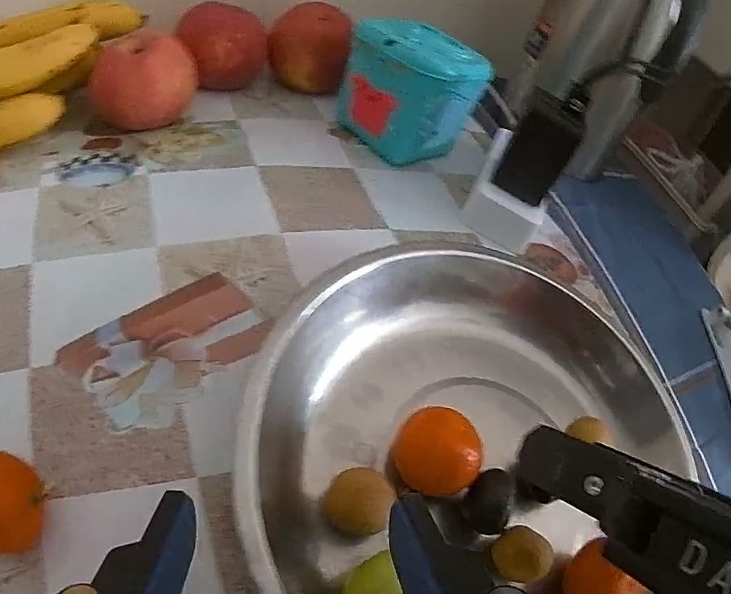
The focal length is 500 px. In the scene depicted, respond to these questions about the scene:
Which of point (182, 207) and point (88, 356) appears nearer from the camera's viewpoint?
point (88, 356)

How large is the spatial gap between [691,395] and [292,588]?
30.8 centimetres

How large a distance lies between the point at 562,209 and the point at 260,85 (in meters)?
0.262

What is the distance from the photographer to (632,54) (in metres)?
0.341

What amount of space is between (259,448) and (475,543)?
10.4 cm

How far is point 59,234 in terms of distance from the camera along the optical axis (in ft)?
0.732

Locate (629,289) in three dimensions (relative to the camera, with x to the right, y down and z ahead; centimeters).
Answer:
(20.4, -1.2, 34.4)

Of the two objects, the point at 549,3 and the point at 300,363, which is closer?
the point at 300,363

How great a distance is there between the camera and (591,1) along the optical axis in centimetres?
34.0

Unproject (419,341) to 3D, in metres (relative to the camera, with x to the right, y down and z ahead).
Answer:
(0.027, 0.021, 0.243)

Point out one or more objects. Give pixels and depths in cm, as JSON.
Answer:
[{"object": "steel bowl", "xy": [280, 370], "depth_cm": 18.1}, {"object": "teal box", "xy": [409, 92], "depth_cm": 29.8}, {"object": "kettle", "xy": [610, 39], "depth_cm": 35.3}]

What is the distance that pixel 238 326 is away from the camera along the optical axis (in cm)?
22.0

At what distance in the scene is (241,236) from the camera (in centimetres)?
25.5

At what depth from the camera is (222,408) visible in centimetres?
19.4

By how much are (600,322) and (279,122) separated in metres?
0.248

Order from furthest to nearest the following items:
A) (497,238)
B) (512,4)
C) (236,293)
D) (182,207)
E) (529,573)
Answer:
(512,4) → (497,238) → (182,207) → (236,293) → (529,573)

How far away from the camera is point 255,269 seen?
0.799 ft

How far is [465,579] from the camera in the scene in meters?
0.080
